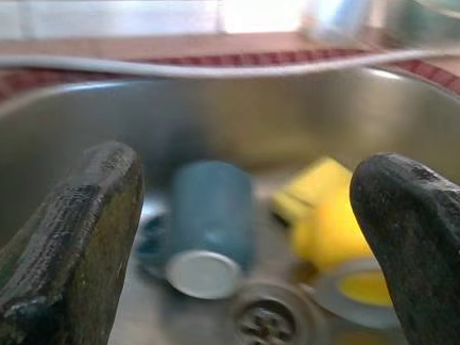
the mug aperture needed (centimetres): 8.2
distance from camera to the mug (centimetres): 32.6
